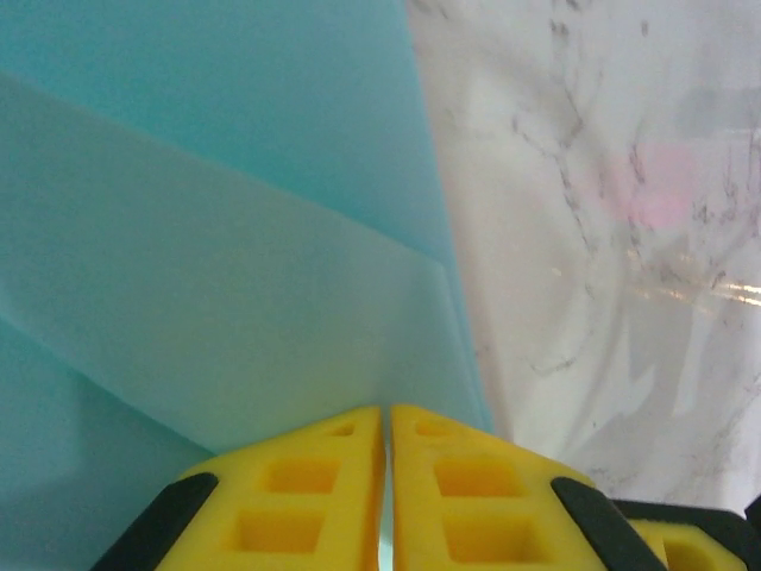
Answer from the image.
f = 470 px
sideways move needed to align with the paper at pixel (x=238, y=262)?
Left 22 millimetres.
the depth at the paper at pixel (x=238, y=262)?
Approx. 69 millimetres.
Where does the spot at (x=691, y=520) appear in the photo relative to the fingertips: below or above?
Below.
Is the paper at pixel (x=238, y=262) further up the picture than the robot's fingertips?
Yes.
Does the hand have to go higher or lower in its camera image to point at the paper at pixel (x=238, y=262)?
Up.
